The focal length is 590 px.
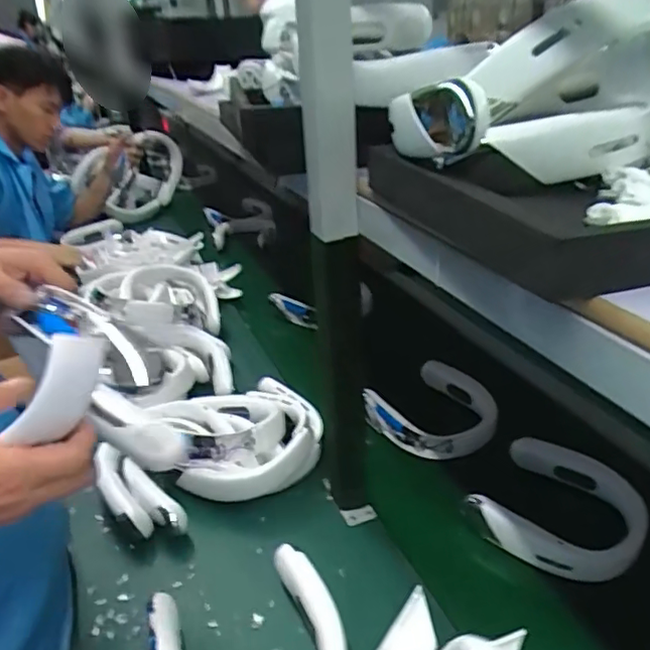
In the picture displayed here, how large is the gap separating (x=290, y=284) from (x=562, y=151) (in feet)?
2.90

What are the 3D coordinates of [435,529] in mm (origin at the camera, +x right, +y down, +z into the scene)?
(163, 302, 851)

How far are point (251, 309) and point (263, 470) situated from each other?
664 millimetres

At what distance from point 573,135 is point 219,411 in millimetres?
677

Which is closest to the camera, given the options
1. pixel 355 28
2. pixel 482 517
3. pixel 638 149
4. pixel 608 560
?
pixel 638 149

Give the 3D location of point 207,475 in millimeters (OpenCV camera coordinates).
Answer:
(-166, 213, 829)

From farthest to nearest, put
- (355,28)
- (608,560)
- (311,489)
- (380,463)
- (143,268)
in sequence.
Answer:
(143,268) > (380,463) > (311,489) > (608,560) > (355,28)

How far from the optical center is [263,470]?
81.0 cm

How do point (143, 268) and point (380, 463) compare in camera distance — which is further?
point (143, 268)

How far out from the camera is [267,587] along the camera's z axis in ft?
2.33

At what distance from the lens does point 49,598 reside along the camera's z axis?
2.020ft

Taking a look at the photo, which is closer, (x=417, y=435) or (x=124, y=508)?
(x=124, y=508)

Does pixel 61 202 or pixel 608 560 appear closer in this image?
pixel 608 560

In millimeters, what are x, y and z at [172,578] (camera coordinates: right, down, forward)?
(-192, 321, 739)

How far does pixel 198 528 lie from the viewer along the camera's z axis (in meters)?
0.81

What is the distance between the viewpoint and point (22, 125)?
1589 mm

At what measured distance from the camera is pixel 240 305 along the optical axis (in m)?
1.42

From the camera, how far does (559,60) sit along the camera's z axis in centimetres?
47.8

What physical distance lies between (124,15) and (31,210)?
23.25 inches

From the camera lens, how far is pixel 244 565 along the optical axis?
0.75 meters

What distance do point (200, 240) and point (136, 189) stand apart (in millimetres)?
524

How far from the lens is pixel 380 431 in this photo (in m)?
0.97

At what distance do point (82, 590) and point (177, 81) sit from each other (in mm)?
1207
